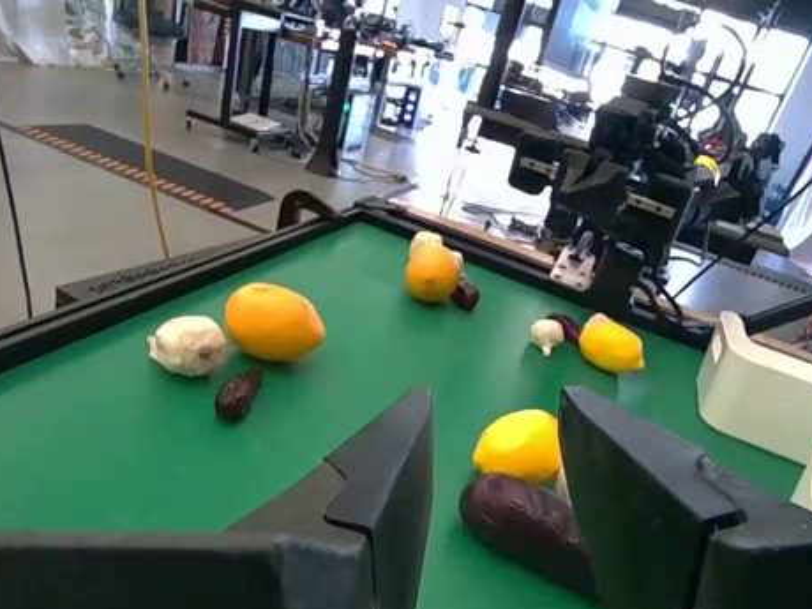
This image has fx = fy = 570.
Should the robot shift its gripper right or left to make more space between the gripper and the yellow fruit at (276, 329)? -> right
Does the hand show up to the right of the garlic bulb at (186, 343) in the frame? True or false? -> true
